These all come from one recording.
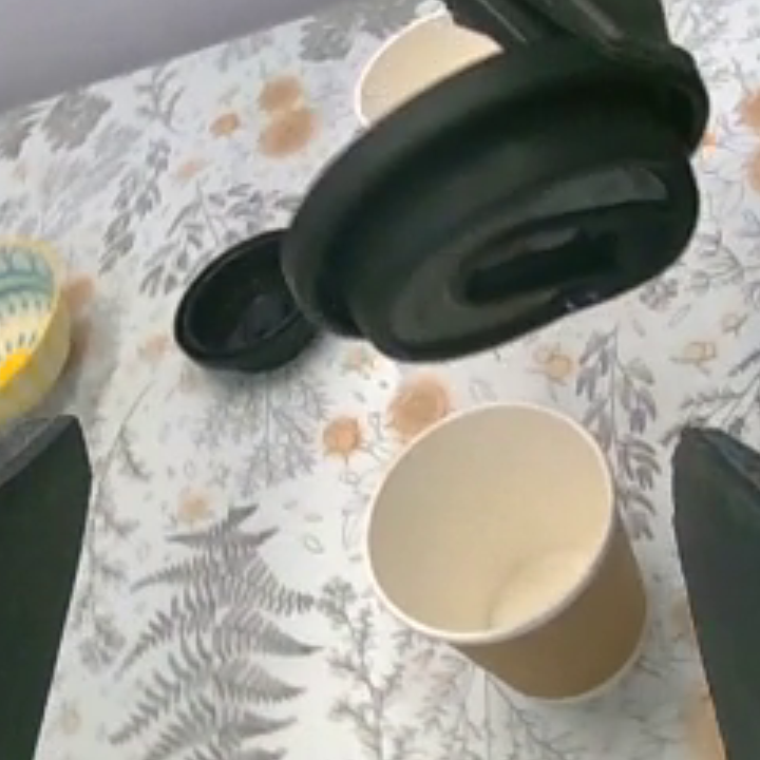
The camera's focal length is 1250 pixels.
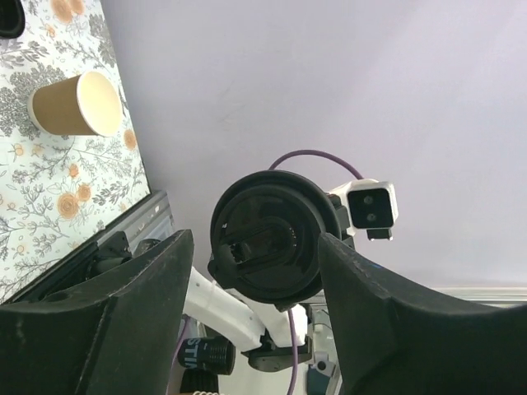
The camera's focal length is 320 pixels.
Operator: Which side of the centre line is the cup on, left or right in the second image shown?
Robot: left
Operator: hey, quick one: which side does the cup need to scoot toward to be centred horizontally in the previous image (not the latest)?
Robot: left
